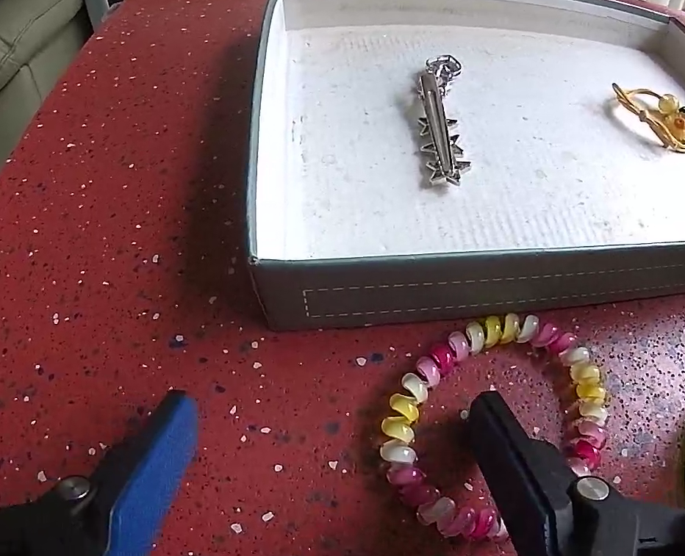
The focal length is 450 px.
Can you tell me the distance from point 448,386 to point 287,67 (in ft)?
0.60

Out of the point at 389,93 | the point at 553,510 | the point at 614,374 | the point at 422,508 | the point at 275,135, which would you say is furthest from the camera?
the point at 389,93

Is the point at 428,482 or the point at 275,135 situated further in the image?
the point at 275,135

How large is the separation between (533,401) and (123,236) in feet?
0.53

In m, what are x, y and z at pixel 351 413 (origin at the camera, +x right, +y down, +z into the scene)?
(0.003, 0.039, 0.126)

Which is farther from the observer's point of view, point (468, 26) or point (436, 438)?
point (468, 26)

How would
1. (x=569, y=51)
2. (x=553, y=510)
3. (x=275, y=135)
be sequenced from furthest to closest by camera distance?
(x=569, y=51), (x=275, y=135), (x=553, y=510)

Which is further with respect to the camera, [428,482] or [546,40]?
[546,40]

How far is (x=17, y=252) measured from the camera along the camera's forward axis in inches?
6.53

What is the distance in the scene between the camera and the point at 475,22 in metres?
0.25

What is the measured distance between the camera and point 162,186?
0.18 m

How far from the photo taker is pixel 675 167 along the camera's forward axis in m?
0.18

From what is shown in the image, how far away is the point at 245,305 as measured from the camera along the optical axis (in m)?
0.15

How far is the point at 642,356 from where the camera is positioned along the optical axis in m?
0.13

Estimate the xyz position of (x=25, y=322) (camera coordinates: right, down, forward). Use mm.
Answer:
(-124, 17, 146)

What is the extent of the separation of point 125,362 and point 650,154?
0.25 metres

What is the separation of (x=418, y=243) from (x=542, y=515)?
0.340 ft

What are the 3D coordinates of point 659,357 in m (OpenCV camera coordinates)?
(0.112, 0.028, 0.130)

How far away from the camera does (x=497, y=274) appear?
11.8cm

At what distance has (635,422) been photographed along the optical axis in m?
0.12

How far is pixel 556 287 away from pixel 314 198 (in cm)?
9.2

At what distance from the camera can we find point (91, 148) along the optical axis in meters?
0.20

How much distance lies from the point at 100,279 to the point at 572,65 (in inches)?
10.86
